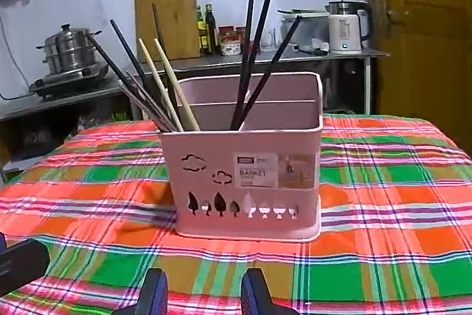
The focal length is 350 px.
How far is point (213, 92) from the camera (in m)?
0.37
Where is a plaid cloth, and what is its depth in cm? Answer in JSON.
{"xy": [425, 263], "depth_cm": 25.5}
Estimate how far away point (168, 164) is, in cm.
32.7
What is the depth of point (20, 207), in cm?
44.2
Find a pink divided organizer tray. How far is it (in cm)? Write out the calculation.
Pixel: (252, 181)
Edge pixels: (164, 156), (319, 156)
Size in the image = 319 − 164 = 155 px
Physical size ≈ 13.9 cm
Distance from the camera = focal length × physical size / size in the image = 350 × 13.9 / 155 = 31.4 cm
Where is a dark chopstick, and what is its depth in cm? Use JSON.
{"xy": [239, 97], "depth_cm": 31.7}
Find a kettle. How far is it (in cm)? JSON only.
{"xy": [350, 17], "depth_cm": 125.7}
